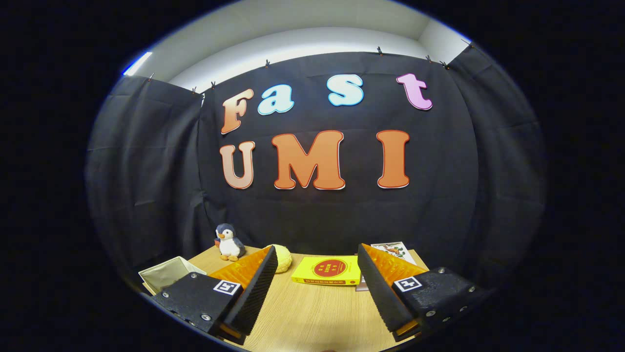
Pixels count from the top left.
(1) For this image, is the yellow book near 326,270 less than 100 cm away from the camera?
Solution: yes
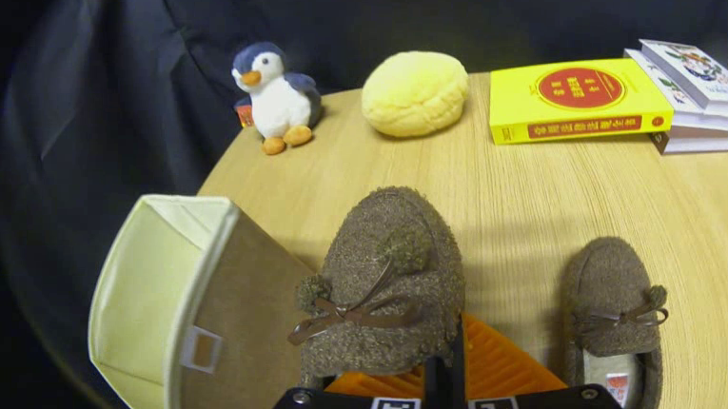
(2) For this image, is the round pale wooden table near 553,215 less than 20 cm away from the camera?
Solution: no
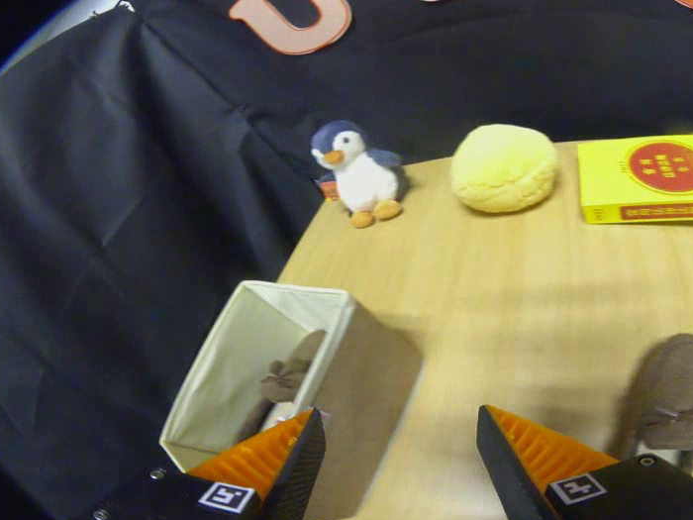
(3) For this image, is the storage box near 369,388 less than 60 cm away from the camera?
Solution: yes
